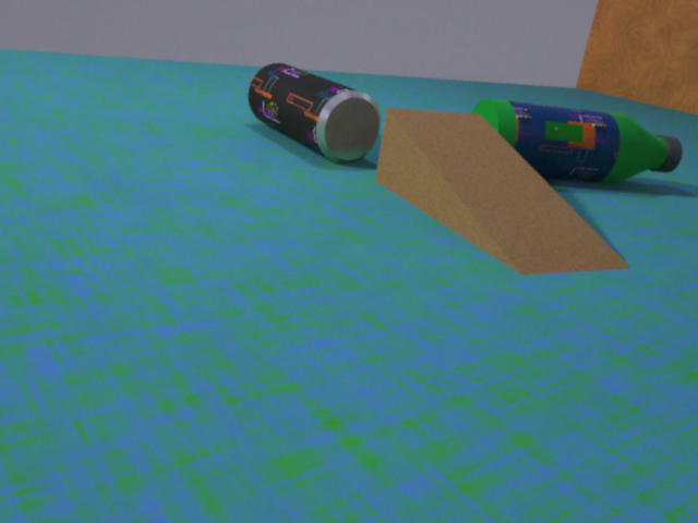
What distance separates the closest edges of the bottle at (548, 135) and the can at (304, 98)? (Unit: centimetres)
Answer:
8.2 cm
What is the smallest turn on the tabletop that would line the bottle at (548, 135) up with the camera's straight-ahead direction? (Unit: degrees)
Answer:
73°
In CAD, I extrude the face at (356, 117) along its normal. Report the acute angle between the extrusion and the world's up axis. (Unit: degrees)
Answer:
90°
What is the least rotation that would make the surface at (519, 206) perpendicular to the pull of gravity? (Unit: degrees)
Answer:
17°
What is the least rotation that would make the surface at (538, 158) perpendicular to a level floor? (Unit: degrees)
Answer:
16°
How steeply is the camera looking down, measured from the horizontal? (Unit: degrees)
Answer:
21°
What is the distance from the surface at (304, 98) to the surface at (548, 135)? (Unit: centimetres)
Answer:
18.3 cm
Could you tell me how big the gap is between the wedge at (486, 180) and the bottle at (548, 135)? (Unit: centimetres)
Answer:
2.2 cm
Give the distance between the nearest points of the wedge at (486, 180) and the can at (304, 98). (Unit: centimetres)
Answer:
3.8 cm
